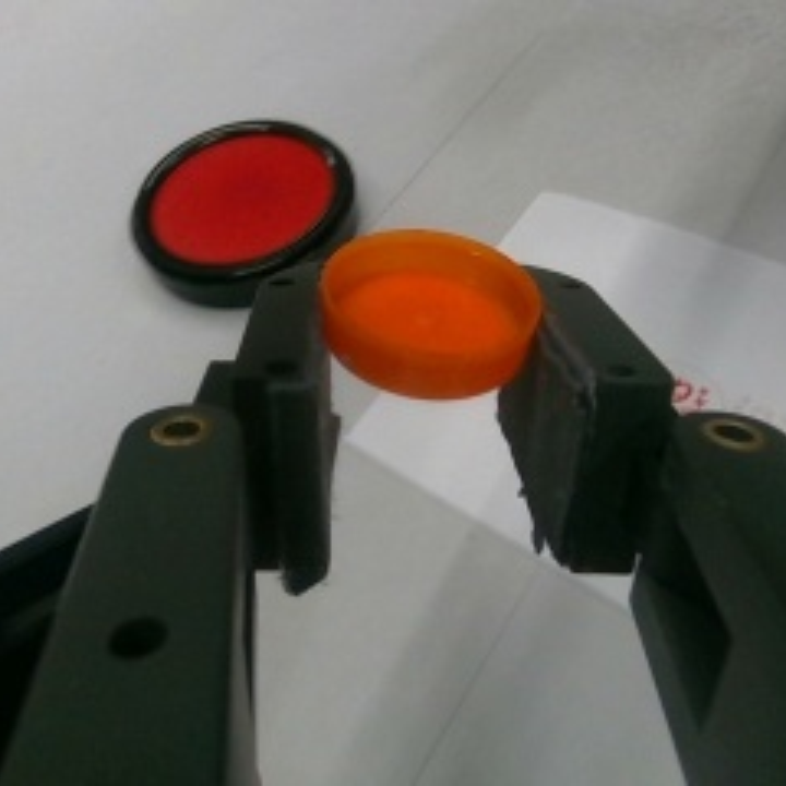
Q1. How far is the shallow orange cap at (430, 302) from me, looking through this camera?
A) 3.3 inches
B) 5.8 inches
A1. A)

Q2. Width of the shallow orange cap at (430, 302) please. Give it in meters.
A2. 0.024 meters

